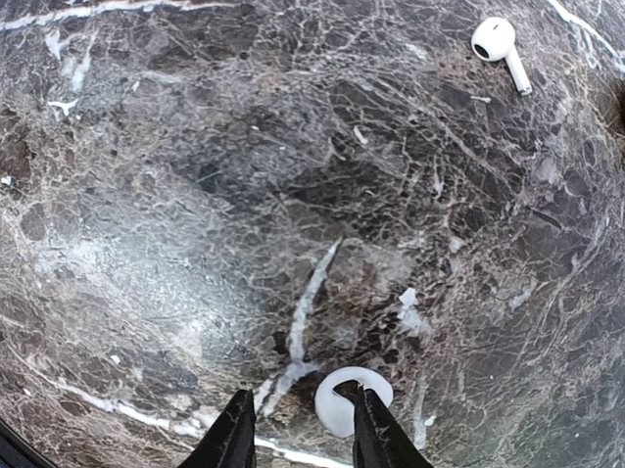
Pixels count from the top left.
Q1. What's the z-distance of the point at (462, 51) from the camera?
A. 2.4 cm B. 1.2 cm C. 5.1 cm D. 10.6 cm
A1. D.

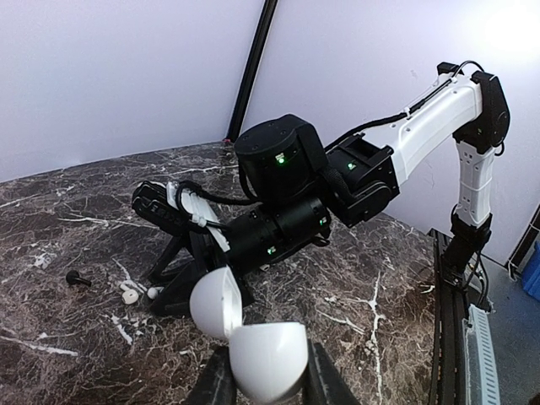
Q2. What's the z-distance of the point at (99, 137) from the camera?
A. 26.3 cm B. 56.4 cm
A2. B.

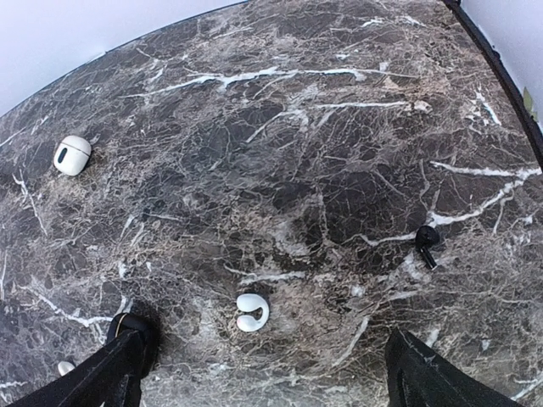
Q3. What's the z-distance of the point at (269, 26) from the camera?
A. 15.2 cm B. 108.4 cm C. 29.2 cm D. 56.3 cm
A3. C.

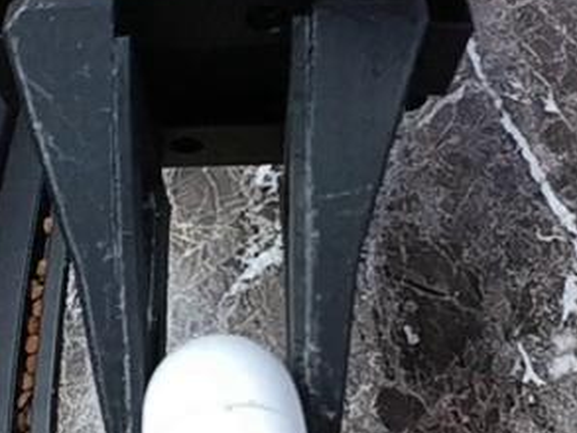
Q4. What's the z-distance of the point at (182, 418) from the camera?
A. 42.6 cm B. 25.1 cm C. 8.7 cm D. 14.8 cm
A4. C.

